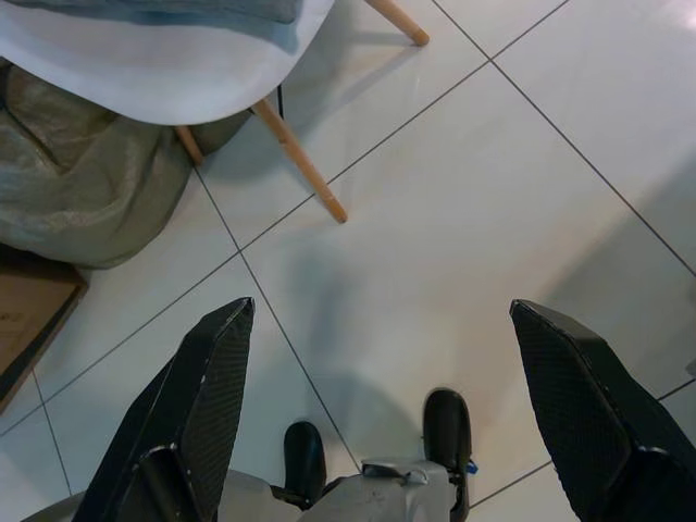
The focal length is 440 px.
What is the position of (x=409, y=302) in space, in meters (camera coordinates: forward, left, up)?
(0.737, -0.105, -0.078)

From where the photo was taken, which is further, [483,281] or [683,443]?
[483,281]

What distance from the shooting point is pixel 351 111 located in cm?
85.4

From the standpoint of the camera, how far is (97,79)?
47.3cm

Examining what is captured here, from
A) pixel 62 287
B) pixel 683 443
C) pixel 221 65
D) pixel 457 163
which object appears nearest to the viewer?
pixel 683 443

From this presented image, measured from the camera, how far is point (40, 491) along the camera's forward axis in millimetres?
906

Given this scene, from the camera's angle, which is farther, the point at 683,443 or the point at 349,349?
the point at 349,349

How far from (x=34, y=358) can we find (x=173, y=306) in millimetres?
366

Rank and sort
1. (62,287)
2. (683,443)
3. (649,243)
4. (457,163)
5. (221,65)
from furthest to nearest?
1. (62,287)
2. (457,163)
3. (649,243)
4. (221,65)
5. (683,443)

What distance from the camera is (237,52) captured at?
1.468 feet

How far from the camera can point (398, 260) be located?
0.760 meters

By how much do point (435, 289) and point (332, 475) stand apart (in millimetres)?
346

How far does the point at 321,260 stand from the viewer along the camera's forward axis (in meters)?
0.809

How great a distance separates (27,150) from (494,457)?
0.812m

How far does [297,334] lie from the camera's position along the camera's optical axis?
79.2 cm

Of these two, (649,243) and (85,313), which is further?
(85,313)

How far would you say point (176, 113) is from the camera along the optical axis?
447mm

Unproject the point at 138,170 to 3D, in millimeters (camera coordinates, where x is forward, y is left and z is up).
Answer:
(757, 358, 149)

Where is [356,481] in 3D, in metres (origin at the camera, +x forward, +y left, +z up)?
(0.367, -0.008, -0.188)

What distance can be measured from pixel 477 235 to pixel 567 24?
41.1 centimetres

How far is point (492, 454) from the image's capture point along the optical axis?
2.125 feet

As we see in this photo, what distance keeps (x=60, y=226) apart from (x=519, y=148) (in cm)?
78.9

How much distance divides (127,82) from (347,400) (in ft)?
1.821
